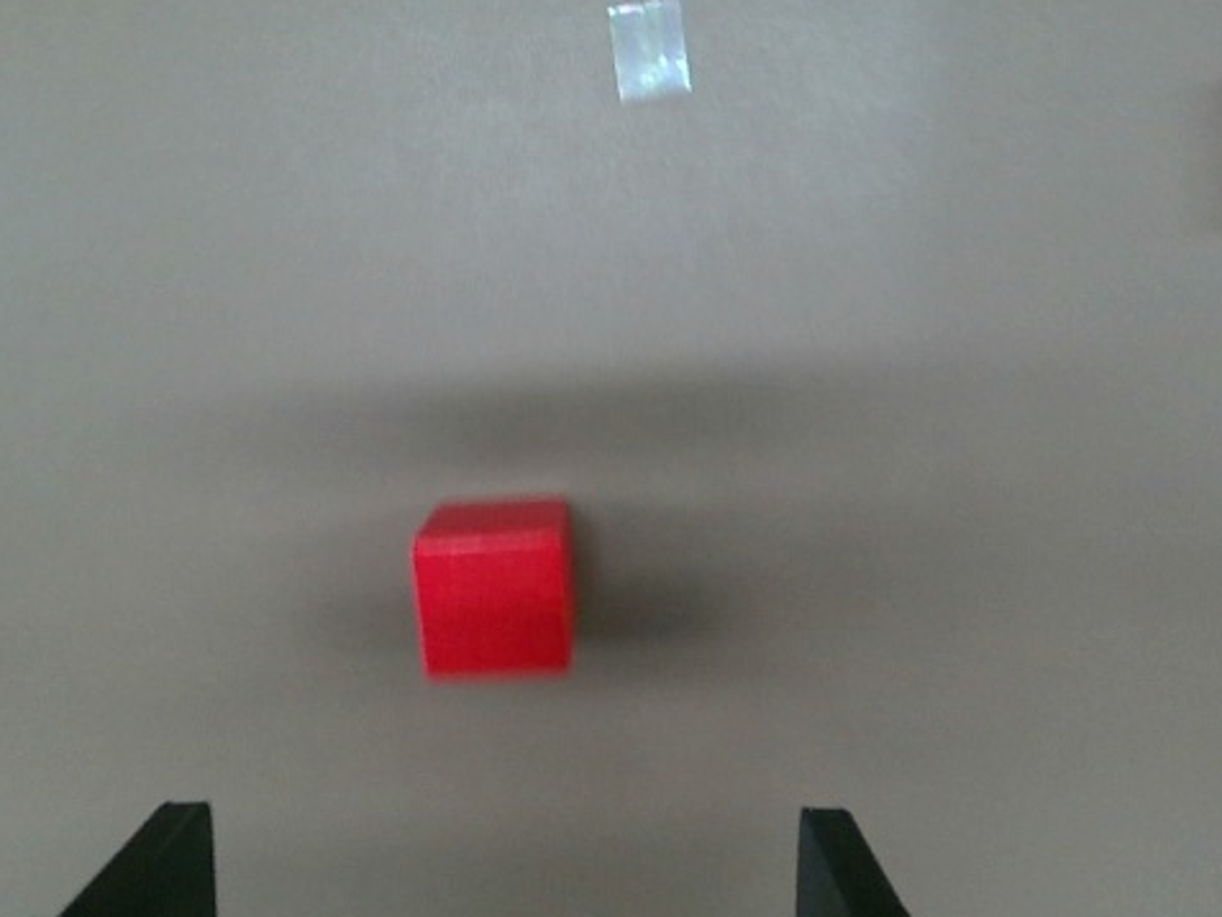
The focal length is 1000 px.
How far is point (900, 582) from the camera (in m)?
0.365
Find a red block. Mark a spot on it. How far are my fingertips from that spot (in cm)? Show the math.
Where the fingertips would meet: at (509, 829), depth ≈ 16.4 cm
Red block: at (493, 559), depth ≈ 32.0 cm
Forward = object depth − fingertip depth = 32.0 − 16.4 = 15.6 cm
Right of the fingertips ≈ -1.5 cm
Down from the fingertips ≈ -2.8 cm
Straight-line distance = √(forward² + right² + down²) = √(15.6² + (-1.5)² + (-2.8)²) = 15.9 cm
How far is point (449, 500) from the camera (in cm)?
36.6
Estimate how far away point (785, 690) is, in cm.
37.6
